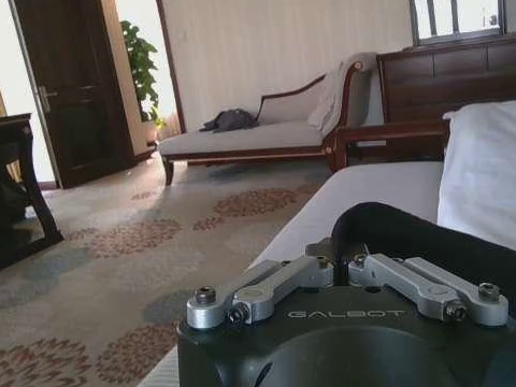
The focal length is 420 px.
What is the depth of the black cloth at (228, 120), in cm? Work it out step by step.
Physical size ≈ 45.6 cm
Edges: (206, 123), (254, 117)
Apparent size = √((254 - 206)² + (123 - 117)²) = 48 px
Distance = focal length · physical size / apparent size = 420 · 45.6 / 48 = 399.0 cm
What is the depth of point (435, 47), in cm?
296.9
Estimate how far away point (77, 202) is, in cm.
349.8
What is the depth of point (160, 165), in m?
4.610
